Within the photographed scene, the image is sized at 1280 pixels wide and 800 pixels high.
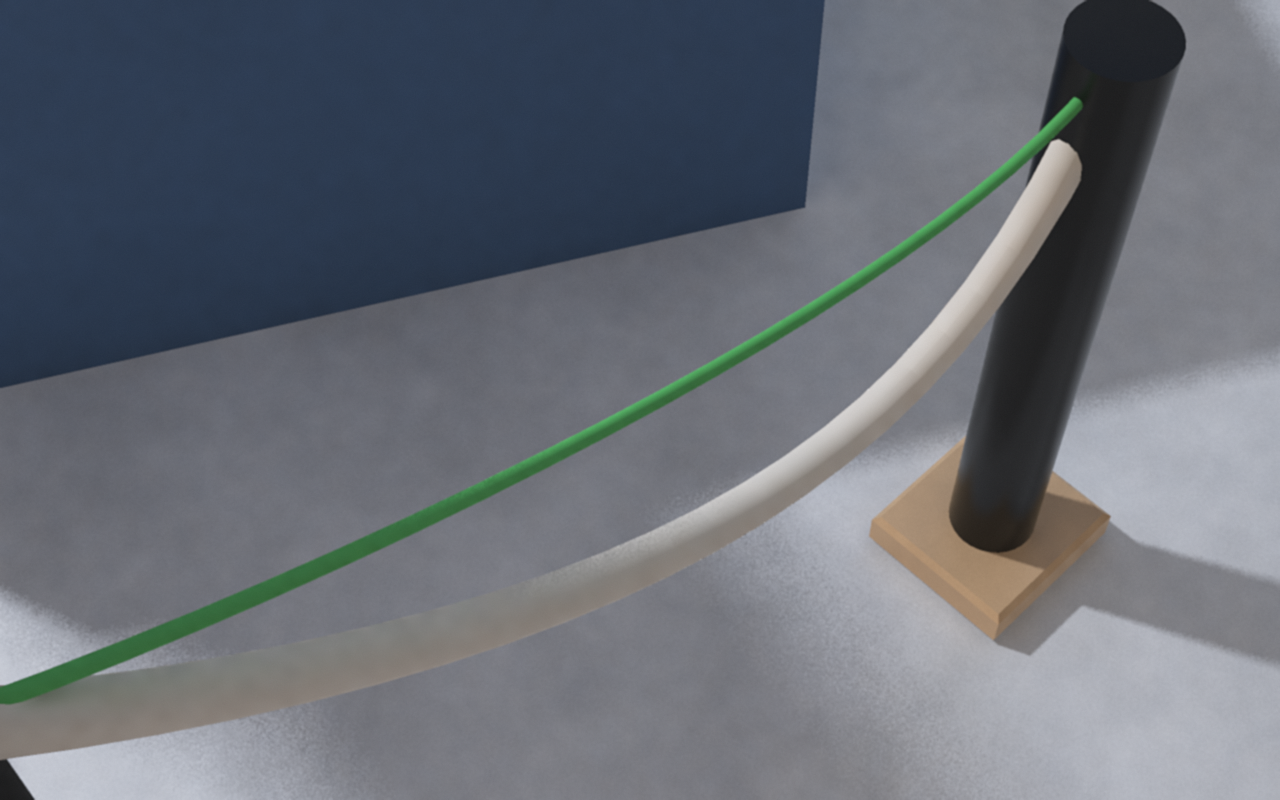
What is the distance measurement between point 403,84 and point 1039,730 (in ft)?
0.958

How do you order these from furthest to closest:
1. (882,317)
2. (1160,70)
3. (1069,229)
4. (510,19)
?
1. (882,317)
2. (510,19)
3. (1069,229)
4. (1160,70)

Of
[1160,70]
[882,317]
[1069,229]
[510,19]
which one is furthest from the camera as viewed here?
[882,317]

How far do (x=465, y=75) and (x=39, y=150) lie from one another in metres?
0.137

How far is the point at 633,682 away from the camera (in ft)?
2.060

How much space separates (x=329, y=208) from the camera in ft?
2.184

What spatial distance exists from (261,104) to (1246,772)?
37.7 cm

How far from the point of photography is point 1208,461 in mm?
673

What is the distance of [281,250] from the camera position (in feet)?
2.220

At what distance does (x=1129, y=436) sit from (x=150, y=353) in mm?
352

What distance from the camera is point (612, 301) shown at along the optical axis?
715 mm

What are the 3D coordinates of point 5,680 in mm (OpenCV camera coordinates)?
(-207, 92, 631)

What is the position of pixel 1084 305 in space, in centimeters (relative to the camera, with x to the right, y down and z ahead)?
(12.1, -2.6, 52.5)

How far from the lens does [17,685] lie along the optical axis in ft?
0.955

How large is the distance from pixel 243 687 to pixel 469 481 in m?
0.338

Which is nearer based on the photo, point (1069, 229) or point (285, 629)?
point (1069, 229)

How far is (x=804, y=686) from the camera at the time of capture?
626mm

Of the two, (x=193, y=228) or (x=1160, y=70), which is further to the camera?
(x=193, y=228)

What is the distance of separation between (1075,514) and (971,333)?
16.9 cm

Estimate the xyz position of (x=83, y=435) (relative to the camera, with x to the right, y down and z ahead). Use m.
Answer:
(-0.197, 0.013, 0.684)

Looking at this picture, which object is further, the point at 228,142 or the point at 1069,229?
the point at 228,142

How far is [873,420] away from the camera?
48.9 centimetres

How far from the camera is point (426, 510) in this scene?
0.353 m
